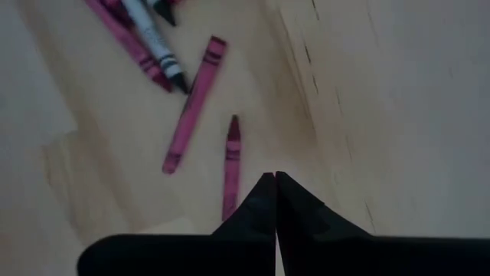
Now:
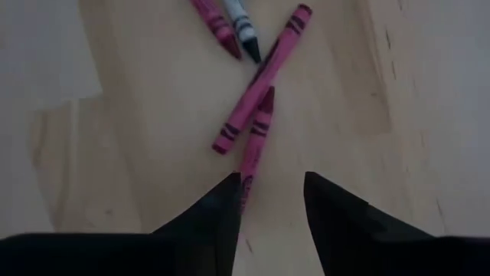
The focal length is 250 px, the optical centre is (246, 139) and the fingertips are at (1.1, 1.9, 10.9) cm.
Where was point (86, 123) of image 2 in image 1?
[73, 152]
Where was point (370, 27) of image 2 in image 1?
[289, 44]
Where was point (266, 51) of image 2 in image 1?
[191, 84]
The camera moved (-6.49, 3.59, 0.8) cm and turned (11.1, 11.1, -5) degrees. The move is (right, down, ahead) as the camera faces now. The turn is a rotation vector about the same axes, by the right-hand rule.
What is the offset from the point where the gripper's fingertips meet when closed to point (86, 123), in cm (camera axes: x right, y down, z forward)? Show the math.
In image 1: (73, 152)
Lens distortion: small
With the camera's turn undone = (73, 152) rotated by (-11.1, -11.1, 5) degrees = (-20, 188)
Shift in x = -20 − 86 = -106 px
Pixels from centre = -20 − 246 = -266 px
Depth = (focal length × move right − pixels from centre × move ahead) ÷ shift = (250 × (-6.49) − (-266) × 0.8) ÷ (-106) = (-1622.5 − (-212.8)) ÷ (-106) = -1409.7 ÷ (-106) = 13.3 cm
Right of the camera = (x − centre x) × depth ÷ focal length = (86 − 246) × 13.3 ÷ 250 = -8.5 cm
Down from the camera = (y − centre y) × depth ÷ focal length = (123 − 139) × 13.3 ÷ 250 = -0.9 cm
Offset = (right, down, depth) − fingertips = (-8.5, -0.9, 13.3) − (1.1, 1.9, 10.9) = (-9.6, -2.8, 2.4) cm
Would the fingertips close on that exact spot? no
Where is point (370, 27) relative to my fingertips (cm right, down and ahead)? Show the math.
In image 1: (289, 44)
Lens distortion: small
With the camera's turn undone = (289, 44) rotated by (-11.1, -11.1, 5) degrees = (245, 99)
Shift in x = 245 − 370 = -125 px
Pixels from centre = 245 − 246 = -1 px
Depth = (focal length × move right − pixels from centre × move ahead) ÷ shift = (250 × (-6.49) − (-1) × 0.8) ÷ (-125) = (-1622.5 − (-0.8)) ÷ (-125) = -1621.7 ÷ (-125) = 13.0 cm
Right of the camera = (x − centre x) × depth ÷ focal length = (370 − 246) × 13.0 ÷ 250 = 6.4 cm
Down from the camera = (y − centre y) × depth ÷ focal length = (27 − 139) × 13.0 ÷ 250 = -5.8 cm
Offset = (right, down, depth) − fingertips = (6.4, -5.8, 13.0) − (1.1, 1.9, 10.9) = (5.3, -7.7, 2.1) cm
Would the fingertips close on that exact spot? no
